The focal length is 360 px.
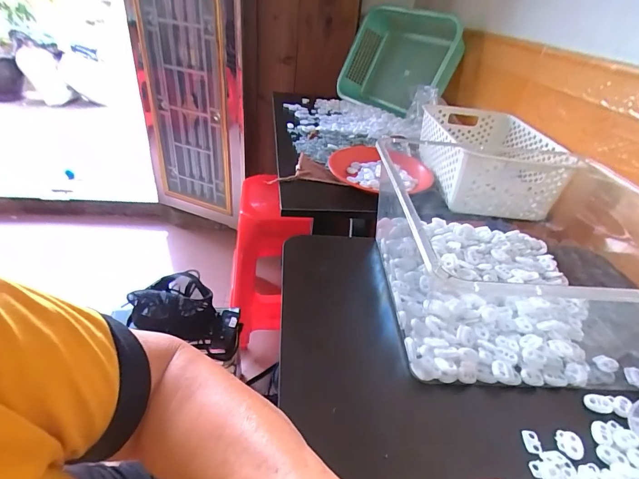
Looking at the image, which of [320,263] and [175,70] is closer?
[320,263]

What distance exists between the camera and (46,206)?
167.9cm

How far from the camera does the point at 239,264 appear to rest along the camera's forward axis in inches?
59.20

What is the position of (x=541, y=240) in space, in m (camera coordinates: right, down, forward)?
(0.331, 0.001, 0.538)

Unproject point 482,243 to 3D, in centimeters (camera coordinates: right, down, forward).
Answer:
(22.9, 0.6, 50.6)

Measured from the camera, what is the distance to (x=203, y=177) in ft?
5.190

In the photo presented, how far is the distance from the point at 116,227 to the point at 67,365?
1.746m

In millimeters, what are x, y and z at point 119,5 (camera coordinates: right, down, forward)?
(-1197, -1397, 2149)

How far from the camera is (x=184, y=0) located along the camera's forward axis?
1.073m

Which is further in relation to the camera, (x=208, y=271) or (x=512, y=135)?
(x=208, y=271)

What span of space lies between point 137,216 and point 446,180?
1.581m

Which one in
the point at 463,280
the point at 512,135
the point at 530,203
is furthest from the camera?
the point at 512,135

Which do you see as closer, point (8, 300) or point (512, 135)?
point (8, 300)

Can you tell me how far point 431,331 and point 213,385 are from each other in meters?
0.224

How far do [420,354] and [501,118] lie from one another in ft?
2.204

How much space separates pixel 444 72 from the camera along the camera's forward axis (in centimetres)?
107.0

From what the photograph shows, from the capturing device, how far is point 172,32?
116.4 cm

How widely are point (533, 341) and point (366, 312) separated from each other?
0.587 feet

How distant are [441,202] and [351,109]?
54.1 centimetres

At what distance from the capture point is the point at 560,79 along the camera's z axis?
0.767m

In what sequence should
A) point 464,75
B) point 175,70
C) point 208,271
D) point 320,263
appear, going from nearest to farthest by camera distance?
point 320,263 < point 464,75 < point 175,70 < point 208,271

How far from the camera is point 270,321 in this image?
117.1 cm

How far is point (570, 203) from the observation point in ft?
2.048
